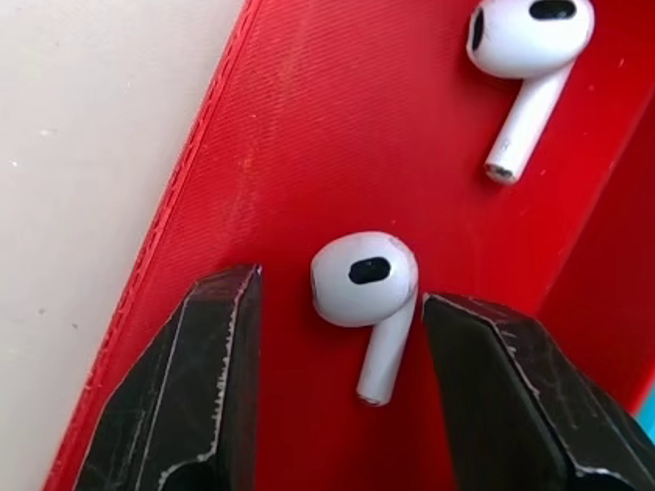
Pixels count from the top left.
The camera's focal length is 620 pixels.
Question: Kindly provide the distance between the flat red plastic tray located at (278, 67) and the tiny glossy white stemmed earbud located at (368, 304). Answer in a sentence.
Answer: The straight-line distance between the flat red plastic tray located at (278, 67) and the tiny glossy white stemmed earbud located at (368, 304) is 4 cm.

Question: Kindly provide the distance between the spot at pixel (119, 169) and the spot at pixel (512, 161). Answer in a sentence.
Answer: The straight-line distance between the spot at pixel (119, 169) and the spot at pixel (512, 161) is 6 cm.

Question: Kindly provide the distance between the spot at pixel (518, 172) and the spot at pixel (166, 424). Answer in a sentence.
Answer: The straight-line distance between the spot at pixel (518, 172) and the spot at pixel (166, 424) is 7 cm.

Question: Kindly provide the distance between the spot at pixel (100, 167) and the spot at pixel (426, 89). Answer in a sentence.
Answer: The straight-line distance between the spot at pixel (100, 167) and the spot at pixel (426, 89) is 5 cm.

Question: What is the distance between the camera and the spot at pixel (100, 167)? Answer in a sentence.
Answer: From the lens, the spot at pixel (100, 167) is about 10 cm away.

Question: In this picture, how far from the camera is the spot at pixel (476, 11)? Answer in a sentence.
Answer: The estimated depth of the spot at pixel (476, 11) from the camera is 10 cm.

